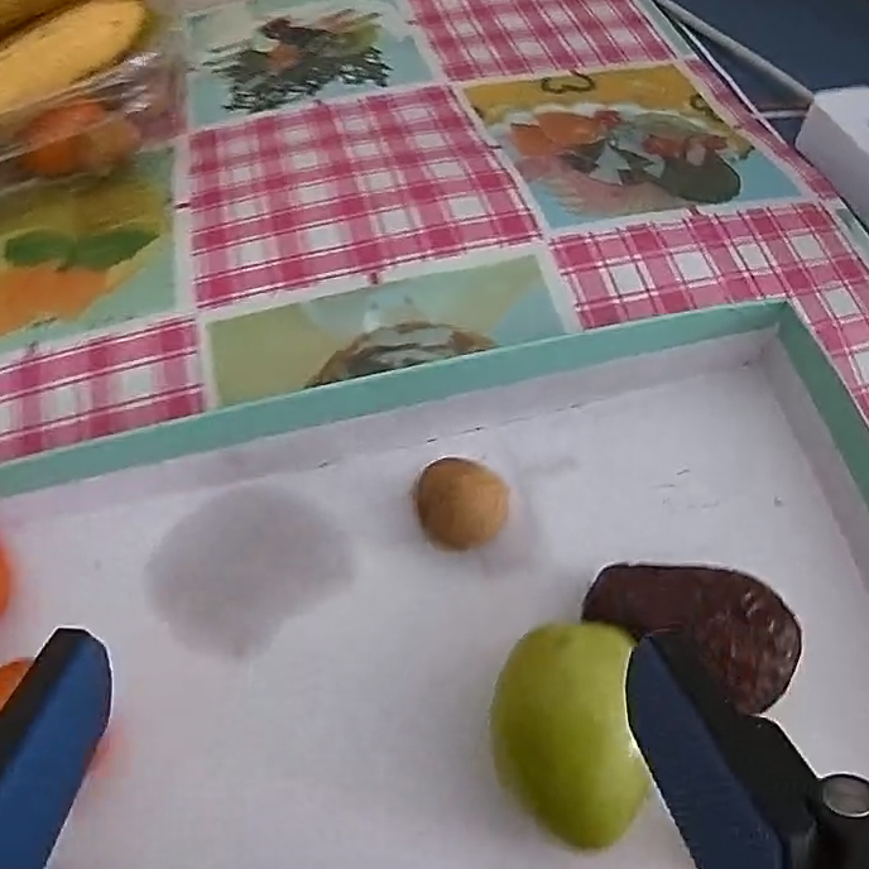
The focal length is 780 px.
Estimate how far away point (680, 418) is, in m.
0.221
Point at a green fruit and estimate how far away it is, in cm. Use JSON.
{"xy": [566, 754], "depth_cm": 14.7}
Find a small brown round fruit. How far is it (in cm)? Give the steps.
Position in the image: (461, 498)
Endpoints: (413, 493), (507, 516)
Size in the image = √((507 − 413)² + (516 − 493)²) = 97 px
True size ≈ 2.5 cm
Depth = focal length × true size ÷ size in the image = 780 × 2.5 ÷ 97 = 20.1 cm
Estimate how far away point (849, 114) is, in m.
0.264
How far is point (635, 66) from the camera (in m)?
0.331
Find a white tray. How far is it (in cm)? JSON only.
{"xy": [306, 800], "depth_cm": 17.6}
